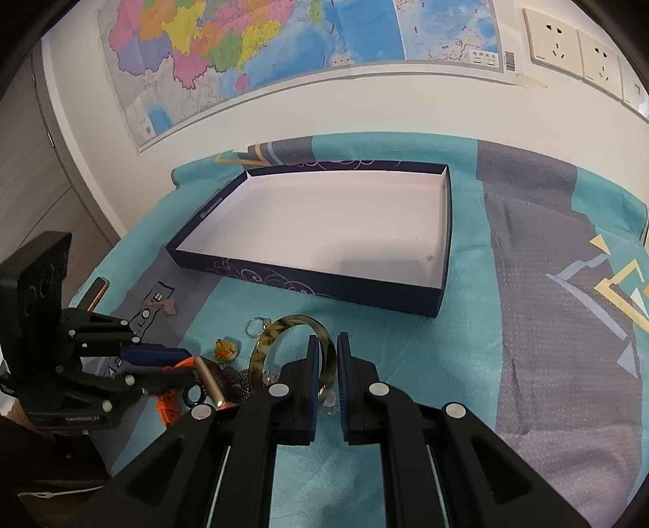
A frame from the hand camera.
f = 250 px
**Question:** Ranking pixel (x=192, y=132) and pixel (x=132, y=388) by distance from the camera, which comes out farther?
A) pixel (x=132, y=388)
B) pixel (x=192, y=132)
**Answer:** B

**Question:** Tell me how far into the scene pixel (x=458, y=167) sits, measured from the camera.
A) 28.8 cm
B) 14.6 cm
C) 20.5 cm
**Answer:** A

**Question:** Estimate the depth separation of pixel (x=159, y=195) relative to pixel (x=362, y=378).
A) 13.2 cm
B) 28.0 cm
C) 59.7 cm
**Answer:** C

